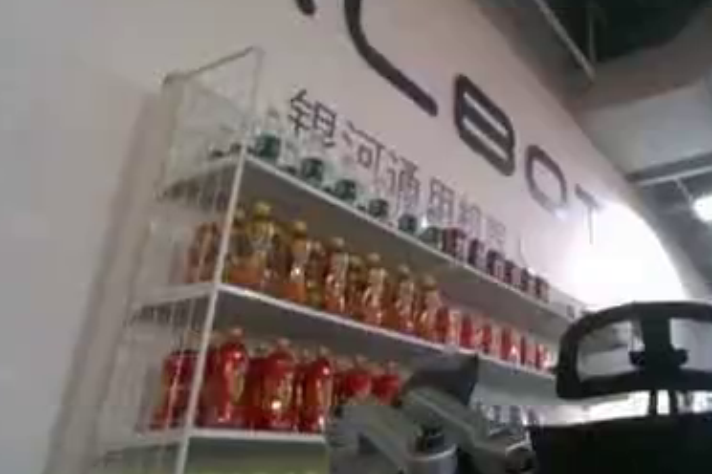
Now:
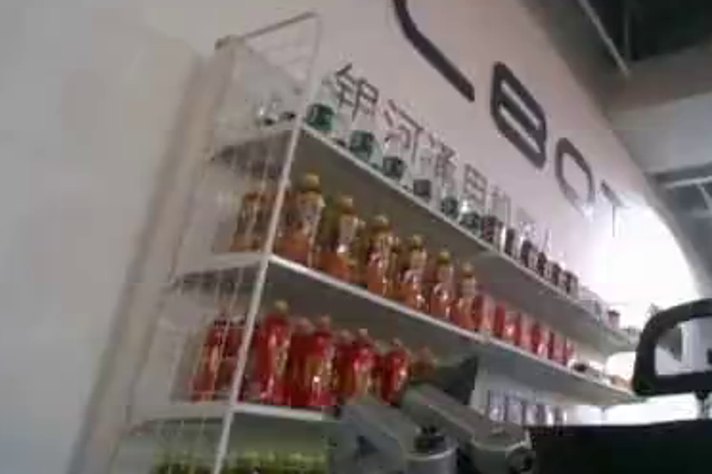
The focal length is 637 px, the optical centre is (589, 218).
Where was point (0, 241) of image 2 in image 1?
out of view
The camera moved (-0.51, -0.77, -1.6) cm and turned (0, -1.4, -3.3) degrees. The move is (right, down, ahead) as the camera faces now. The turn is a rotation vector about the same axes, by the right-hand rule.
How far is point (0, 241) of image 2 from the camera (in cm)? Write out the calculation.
Same point in image 1: out of view, so can't triangulate
Estimated depth ≈ 94.0 cm
